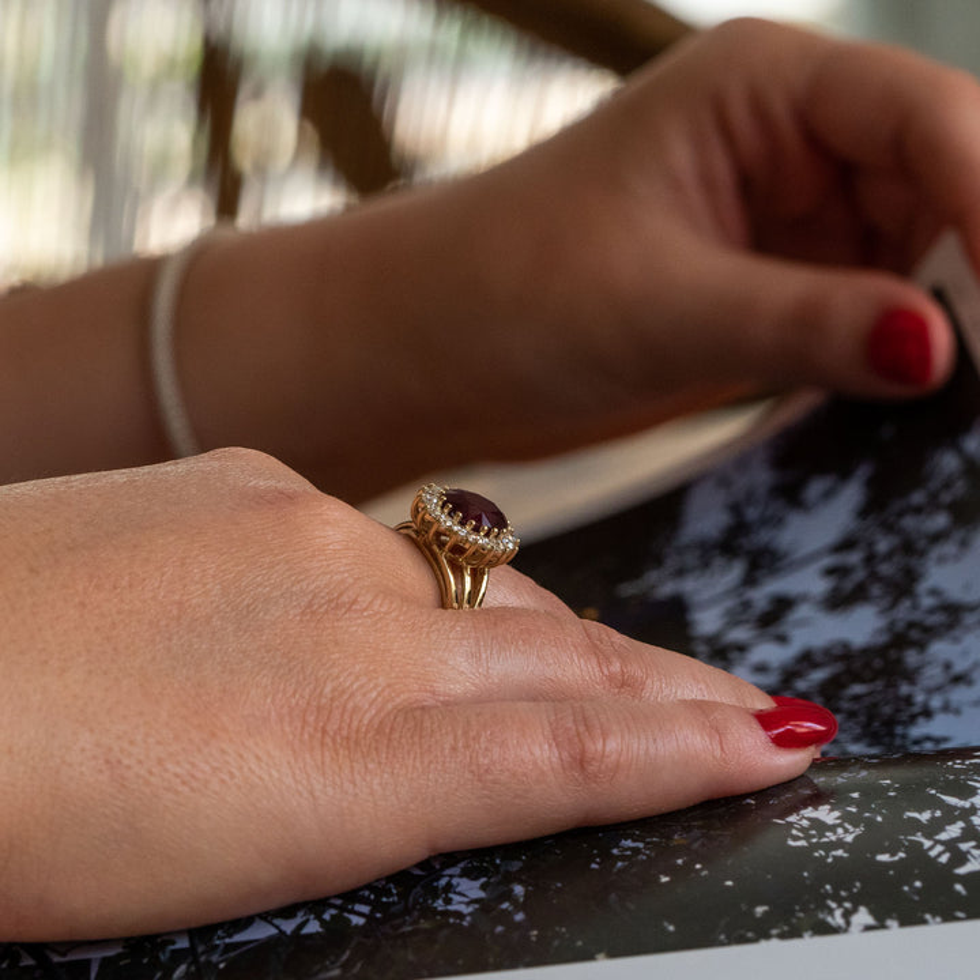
1. Tell me how far into the scene point 773,588 sits, measured from the camera.
approx. 36.5 centimeters
2. Distance, the gold ring at 460,541 to the oval red gemstone at 475,509?
approx. 0.7 centimeters
3. Figure out whether point 777,592 or point 897,824 is nearer the camera.
point 897,824
4. So which is further, the gold ring at 460,541 or point 75,814?
the gold ring at 460,541
5. Find the depth of the oval red gemstone at 475,509.
approx. 27.9 centimeters
